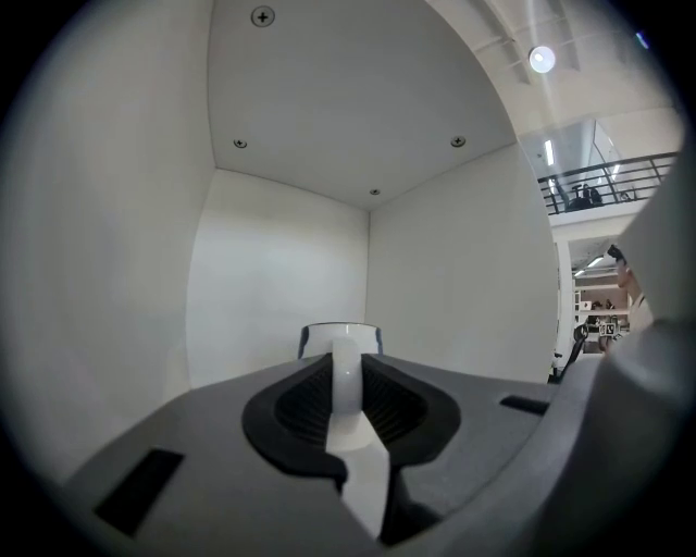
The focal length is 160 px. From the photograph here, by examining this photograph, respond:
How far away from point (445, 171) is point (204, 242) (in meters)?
0.304

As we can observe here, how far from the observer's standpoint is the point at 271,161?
167 mm

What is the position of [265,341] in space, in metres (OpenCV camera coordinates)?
(-0.104, 0.087, 0.190)

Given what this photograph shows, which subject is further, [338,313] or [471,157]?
[338,313]

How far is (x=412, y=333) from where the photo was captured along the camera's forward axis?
0.609ft

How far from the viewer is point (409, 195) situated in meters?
0.212

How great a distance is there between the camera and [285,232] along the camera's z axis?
21.5 cm

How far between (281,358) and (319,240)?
0.576ft

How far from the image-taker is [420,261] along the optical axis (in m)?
0.190

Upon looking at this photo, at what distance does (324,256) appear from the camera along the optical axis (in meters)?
0.242

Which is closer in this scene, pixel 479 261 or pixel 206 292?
pixel 479 261

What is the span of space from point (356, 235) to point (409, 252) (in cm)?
10.2

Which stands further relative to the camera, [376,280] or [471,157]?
[376,280]

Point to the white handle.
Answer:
(345,371)

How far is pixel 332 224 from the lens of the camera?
25.2cm

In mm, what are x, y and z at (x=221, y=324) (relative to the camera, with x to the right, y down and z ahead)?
(-151, 62, 165)

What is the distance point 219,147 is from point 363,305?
29.9cm

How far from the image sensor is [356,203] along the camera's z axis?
0.264 meters
